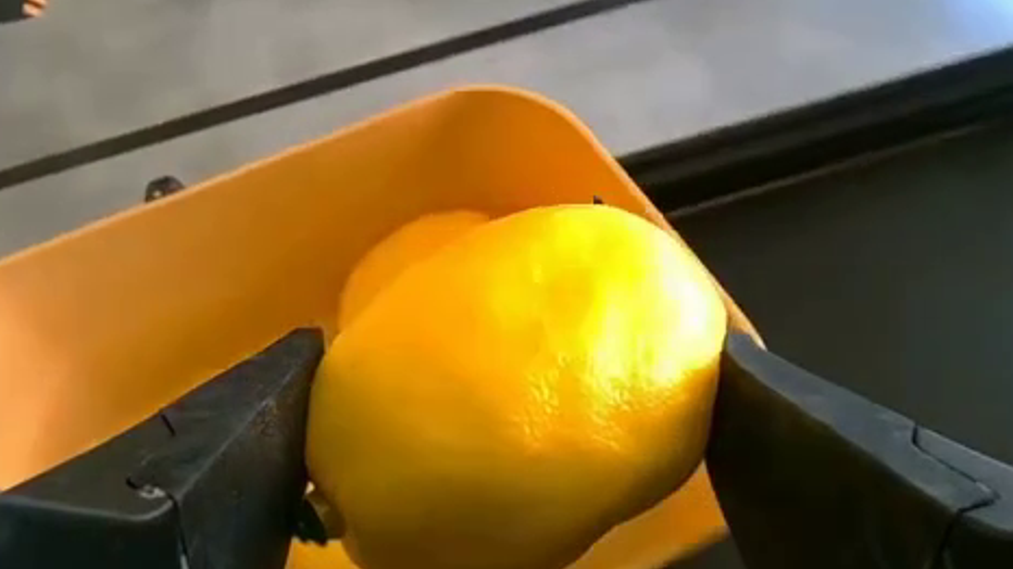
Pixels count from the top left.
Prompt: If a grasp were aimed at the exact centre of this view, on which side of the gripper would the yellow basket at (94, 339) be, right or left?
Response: Left.

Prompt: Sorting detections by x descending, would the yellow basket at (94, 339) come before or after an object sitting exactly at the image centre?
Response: After.

